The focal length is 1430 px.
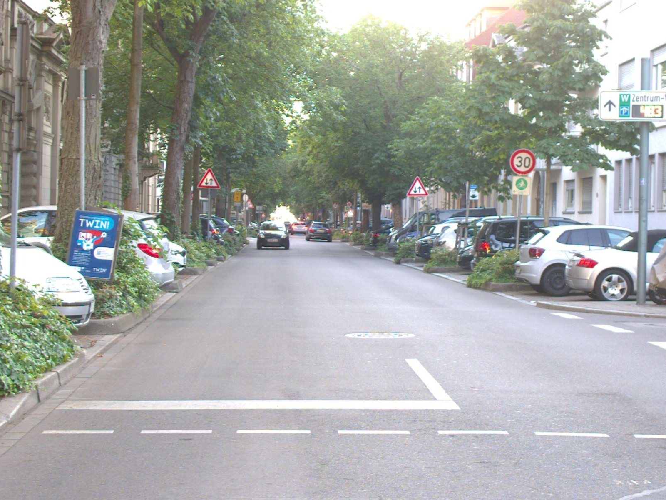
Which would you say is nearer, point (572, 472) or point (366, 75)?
point (572, 472)

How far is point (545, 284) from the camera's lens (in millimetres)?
28659

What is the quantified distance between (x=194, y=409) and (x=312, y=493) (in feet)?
11.2

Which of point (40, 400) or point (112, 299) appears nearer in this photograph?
point (40, 400)

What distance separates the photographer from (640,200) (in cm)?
4600

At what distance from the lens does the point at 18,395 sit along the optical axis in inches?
429

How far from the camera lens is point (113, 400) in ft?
38.4

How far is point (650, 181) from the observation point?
45.6m

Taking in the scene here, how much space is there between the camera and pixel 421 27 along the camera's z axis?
65877 mm

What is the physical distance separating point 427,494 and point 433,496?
0.13ft

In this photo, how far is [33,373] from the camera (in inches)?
449

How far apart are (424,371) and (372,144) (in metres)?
62.8

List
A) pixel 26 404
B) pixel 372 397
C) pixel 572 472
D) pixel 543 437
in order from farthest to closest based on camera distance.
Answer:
1. pixel 372 397
2. pixel 26 404
3. pixel 543 437
4. pixel 572 472

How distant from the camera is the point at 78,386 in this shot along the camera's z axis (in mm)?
12696

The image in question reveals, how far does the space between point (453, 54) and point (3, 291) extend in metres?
53.3

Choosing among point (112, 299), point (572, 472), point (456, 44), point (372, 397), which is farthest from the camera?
point (456, 44)

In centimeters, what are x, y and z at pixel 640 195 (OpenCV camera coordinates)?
(1013, -178, 4710)

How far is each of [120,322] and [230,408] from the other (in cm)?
663

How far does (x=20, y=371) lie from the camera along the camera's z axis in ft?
36.9

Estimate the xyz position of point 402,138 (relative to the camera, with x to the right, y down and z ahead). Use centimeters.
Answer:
(321, -507, 6563)

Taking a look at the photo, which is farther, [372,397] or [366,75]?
[366,75]

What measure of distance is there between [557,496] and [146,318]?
11.7m

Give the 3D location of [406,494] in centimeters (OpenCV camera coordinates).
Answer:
(41, 134, 791)
